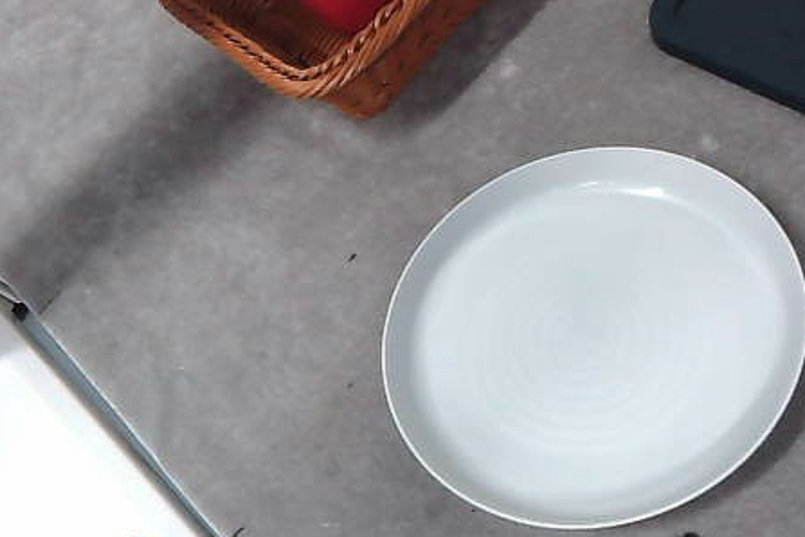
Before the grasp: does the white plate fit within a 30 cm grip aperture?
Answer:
yes
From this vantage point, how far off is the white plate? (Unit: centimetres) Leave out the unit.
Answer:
37.2
